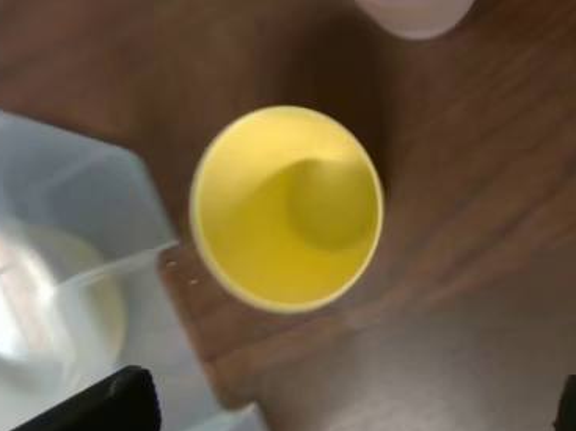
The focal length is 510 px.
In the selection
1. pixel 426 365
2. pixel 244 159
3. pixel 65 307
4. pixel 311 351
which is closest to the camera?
pixel 65 307

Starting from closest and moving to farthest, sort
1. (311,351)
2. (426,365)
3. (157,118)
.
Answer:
(426,365) < (311,351) < (157,118)

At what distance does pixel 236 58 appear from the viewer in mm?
290

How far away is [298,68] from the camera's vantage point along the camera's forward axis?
0.915 ft

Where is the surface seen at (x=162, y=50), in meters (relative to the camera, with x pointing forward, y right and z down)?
(0.304, -0.071, -0.094)

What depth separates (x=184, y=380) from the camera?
0.310 meters

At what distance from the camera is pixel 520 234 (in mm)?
246

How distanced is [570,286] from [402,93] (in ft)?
0.428

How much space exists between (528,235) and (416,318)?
7.2 centimetres

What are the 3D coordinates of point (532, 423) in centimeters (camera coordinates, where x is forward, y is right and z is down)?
(24.8, 12.7, 10.9)

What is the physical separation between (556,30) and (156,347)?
0.279 m

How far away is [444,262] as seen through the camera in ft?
0.850

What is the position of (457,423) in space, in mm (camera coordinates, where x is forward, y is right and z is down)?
(261, 91, 112)

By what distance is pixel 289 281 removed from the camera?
22.3 cm

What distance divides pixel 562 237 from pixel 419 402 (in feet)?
0.377

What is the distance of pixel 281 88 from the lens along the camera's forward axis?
0.282 m

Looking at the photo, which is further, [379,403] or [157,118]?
[157,118]

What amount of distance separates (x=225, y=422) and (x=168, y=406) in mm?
40

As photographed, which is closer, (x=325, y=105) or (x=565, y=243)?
(x=565, y=243)

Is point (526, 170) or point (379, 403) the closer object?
point (526, 170)

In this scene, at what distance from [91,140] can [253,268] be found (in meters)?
0.133

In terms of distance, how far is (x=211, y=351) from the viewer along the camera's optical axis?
0.998 ft

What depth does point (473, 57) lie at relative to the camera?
0.250m
